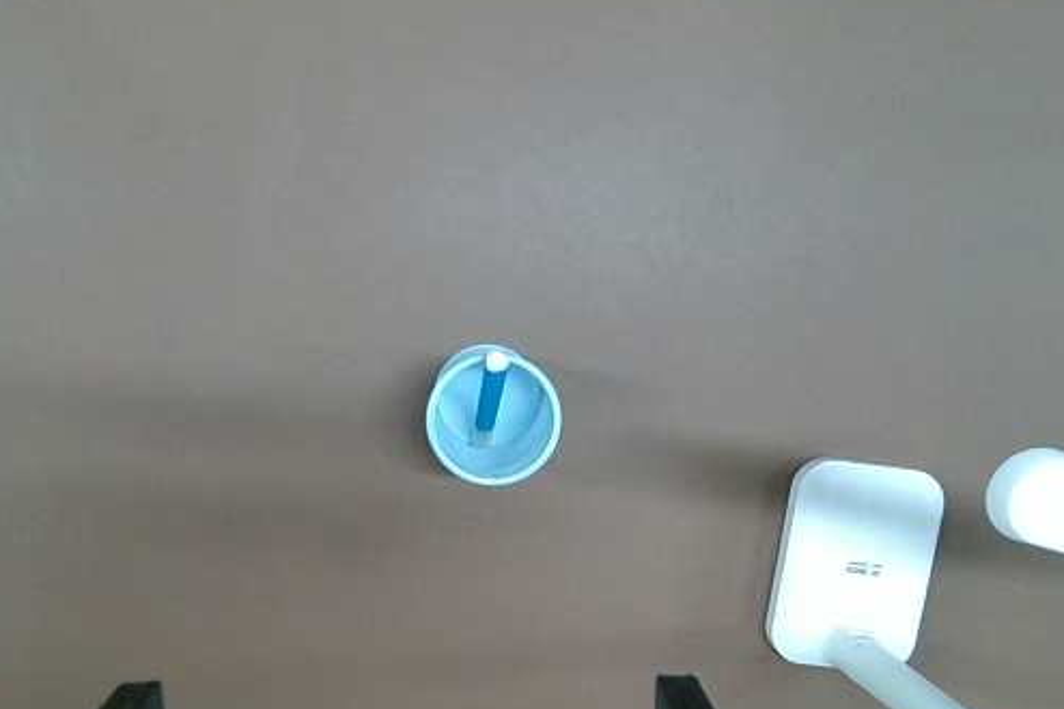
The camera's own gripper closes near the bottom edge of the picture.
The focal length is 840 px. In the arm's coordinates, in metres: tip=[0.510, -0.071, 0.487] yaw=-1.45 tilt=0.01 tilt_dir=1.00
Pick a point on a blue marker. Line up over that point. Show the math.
Blue marker: at (496, 365)
Spot straight below the gripper: (448, 401)
Error right in the picture: about 0.033 m
Error up in the picture: about 0.032 m
Picture right, in the arm's axes = (cos(yaw), sin(yaw)) = (cos(-1.45), sin(-1.45)) = (0.121, -0.993)
Picture up, in the arm's axes = (-sin(yaw), cos(yaw)) = (0.993, 0.121)
Move = error right * picture right + error up * picture up = 0.033 * (0.121, -0.993) + 0.032 * (0.993, 0.121) = (0.036, -0.029) m
Target = tip + move = (0.510, -0.071) + (0.036, -0.029) = (0.546, -0.100) m
Length of the move = sqrt(0.036^2 + (-0.029)^2) = 0.046 m
Lined up already (within 0.02 m)? 0.046 >= 0.02, so no
